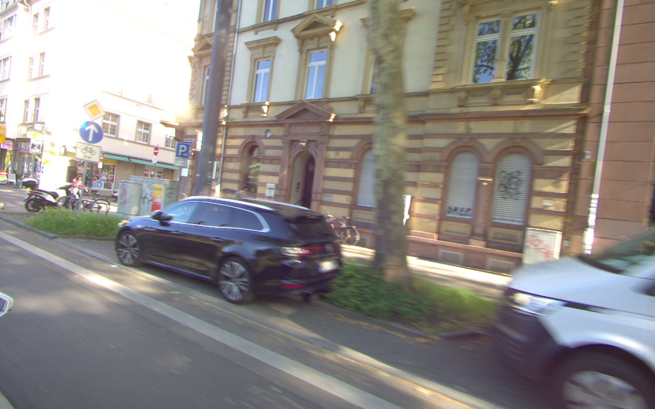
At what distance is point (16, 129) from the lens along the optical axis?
27.9 metres

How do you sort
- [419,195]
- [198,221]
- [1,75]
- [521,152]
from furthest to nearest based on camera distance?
[1,75]
[419,195]
[521,152]
[198,221]

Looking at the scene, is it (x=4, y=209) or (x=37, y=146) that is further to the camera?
(x=37, y=146)

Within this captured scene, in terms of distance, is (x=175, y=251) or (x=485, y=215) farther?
(x=485, y=215)

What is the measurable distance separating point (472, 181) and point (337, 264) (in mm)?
7613

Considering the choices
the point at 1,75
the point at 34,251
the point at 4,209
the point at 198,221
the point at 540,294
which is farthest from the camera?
the point at 1,75

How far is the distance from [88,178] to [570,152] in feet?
105

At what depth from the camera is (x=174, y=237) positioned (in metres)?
5.57

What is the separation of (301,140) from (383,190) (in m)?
9.79

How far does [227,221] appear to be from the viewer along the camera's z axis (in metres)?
5.11

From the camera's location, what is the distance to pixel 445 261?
11.0m

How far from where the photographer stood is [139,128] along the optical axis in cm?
3068

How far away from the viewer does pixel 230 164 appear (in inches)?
670

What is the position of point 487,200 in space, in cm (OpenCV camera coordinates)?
(495, -40, 1052)

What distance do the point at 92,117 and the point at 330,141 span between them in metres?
8.01

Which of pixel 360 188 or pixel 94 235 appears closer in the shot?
pixel 94 235

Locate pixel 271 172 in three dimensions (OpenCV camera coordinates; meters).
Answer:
(-2.63, -1.81, 15.45)

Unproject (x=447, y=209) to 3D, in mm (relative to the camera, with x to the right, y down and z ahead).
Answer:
(4029, -146, 11462)

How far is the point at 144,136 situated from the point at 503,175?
30963 millimetres

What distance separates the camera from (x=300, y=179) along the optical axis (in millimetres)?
15786

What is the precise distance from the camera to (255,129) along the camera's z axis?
638 inches

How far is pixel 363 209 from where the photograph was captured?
13.1 metres

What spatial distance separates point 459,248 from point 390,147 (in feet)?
22.6
